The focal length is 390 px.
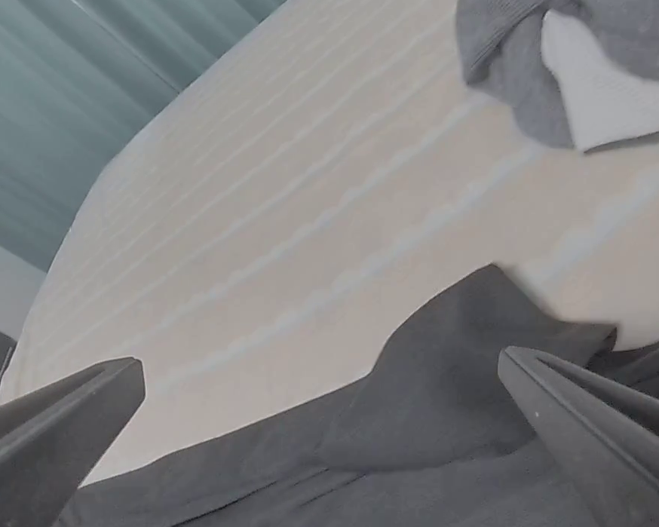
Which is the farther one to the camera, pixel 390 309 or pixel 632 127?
pixel 390 309

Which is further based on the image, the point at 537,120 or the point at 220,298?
the point at 220,298

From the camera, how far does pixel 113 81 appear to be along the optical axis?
1325 mm

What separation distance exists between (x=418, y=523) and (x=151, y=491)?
226mm

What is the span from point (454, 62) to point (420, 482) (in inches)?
13.08

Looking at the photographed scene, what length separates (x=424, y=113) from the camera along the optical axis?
32.2 cm

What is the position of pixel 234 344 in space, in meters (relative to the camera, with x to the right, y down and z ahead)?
(-0.080, 0.071, 0.336)

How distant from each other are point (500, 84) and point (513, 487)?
25.5 cm

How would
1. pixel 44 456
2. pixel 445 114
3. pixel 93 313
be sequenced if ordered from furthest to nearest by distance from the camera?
pixel 93 313 → pixel 445 114 → pixel 44 456

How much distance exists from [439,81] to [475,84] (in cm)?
5.0

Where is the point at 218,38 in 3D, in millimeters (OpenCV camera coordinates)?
(-414, -814, 1244)

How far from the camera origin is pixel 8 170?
5.248 feet

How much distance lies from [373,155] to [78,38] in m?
1.505

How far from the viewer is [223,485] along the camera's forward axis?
259mm

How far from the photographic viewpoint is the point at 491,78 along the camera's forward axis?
266mm

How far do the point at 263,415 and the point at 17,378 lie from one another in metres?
0.770

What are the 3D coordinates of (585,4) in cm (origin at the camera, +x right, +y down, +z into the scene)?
(15.0, -13.7, 16.7)

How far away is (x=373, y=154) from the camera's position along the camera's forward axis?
0.340 meters

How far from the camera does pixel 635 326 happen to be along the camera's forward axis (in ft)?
0.532

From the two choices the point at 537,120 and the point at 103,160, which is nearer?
the point at 537,120

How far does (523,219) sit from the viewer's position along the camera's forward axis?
22.4cm

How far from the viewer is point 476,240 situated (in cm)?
23.9

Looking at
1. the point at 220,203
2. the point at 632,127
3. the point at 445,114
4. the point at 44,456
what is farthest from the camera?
the point at 220,203
